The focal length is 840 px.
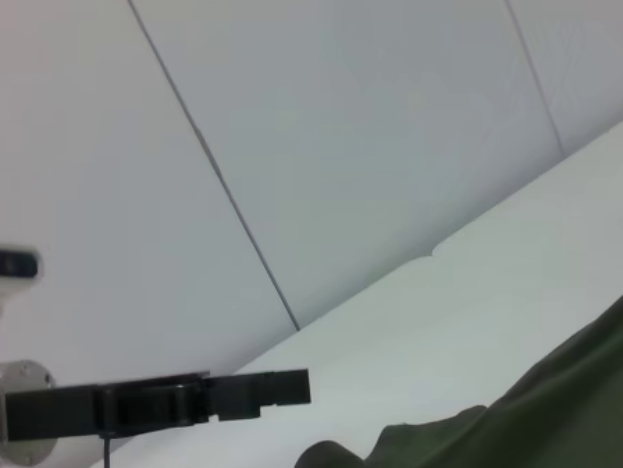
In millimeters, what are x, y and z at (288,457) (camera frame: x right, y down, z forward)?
(-17, 169, 633)

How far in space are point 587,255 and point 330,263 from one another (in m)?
0.283

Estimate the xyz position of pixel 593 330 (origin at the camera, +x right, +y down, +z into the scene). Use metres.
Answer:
(0.190, 0.065, 0.565)

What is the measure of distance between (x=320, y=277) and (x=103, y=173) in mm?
248

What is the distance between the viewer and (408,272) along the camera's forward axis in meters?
0.880

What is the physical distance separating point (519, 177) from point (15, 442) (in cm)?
68.3

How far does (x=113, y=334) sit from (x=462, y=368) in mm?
357

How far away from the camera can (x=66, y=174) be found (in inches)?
30.82

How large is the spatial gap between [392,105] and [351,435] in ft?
1.329

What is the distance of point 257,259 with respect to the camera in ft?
2.843

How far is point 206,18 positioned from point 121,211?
0.199 meters

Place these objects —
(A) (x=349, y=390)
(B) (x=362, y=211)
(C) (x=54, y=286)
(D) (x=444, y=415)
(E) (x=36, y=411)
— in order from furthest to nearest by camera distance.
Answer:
(B) (x=362, y=211) → (C) (x=54, y=286) → (A) (x=349, y=390) → (D) (x=444, y=415) → (E) (x=36, y=411)

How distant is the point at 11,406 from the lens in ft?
1.437

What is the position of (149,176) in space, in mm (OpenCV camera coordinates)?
(-155, -55, 813)

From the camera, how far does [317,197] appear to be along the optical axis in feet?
2.891

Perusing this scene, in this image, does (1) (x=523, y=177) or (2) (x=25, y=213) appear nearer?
(2) (x=25, y=213)

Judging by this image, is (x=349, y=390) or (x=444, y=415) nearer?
(x=444, y=415)

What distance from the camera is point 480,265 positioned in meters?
0.803

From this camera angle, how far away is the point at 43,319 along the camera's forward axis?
0.792 m

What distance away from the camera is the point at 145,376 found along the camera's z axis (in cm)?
83.4

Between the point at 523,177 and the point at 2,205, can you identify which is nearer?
the point at 2,205

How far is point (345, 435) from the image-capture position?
0.623 meters

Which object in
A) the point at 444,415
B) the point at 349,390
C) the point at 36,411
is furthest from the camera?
the point at 349,390
